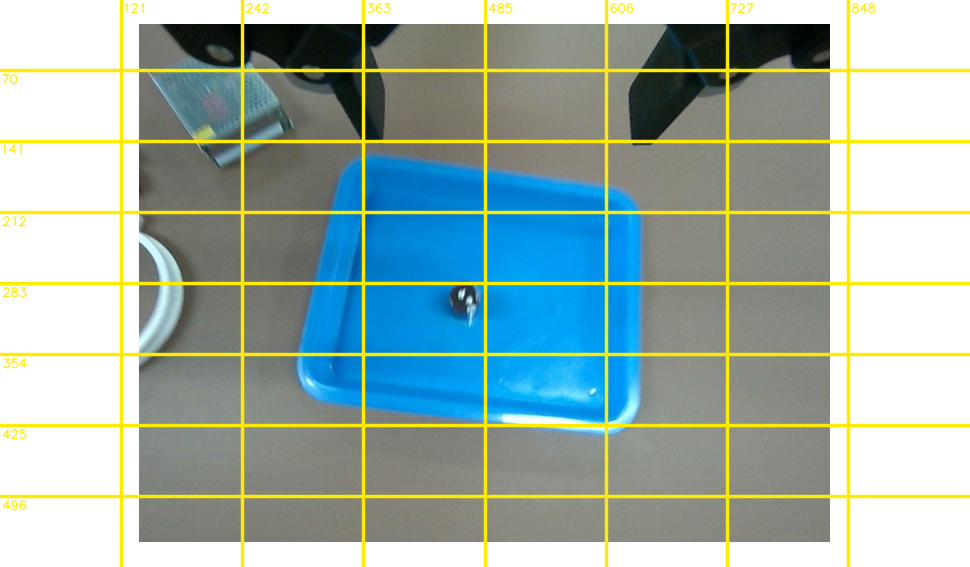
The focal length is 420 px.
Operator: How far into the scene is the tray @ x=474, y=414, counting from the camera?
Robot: 39.5 centimeters.
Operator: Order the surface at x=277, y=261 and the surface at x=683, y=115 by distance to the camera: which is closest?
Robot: The surface at x=277, y=261.
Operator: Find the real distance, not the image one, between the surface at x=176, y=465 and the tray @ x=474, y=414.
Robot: 28.7 centimeters.
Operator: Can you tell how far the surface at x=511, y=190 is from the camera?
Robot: 47.4 centimeters.
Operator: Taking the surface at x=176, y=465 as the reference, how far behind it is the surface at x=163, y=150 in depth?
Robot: 9.2 centimeters.
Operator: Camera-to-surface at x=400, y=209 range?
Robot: 48.0 centimeters.
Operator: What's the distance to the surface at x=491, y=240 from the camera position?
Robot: 47.5 centimeters.
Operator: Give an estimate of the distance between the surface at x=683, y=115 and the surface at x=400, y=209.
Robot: 38.2 centimeters.
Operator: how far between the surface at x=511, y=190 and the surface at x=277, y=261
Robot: 27.1 centimeters.
